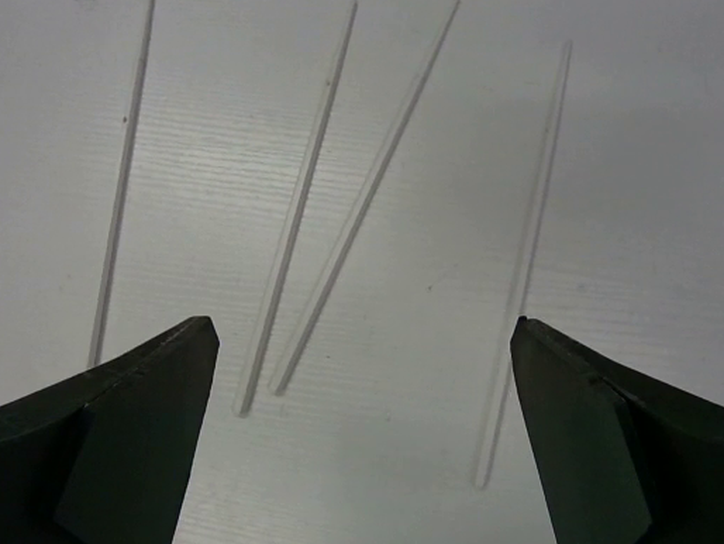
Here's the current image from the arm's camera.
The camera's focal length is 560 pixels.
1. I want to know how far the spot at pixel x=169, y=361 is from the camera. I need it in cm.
~11.7 centimetres
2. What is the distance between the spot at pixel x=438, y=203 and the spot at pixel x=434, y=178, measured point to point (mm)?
~14 millimetres
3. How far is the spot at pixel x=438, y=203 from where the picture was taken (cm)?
~28.7 centimetres
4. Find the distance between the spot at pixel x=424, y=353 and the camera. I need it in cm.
~28.2 centimetres
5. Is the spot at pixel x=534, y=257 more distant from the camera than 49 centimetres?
no
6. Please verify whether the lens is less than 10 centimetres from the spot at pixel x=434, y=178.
no
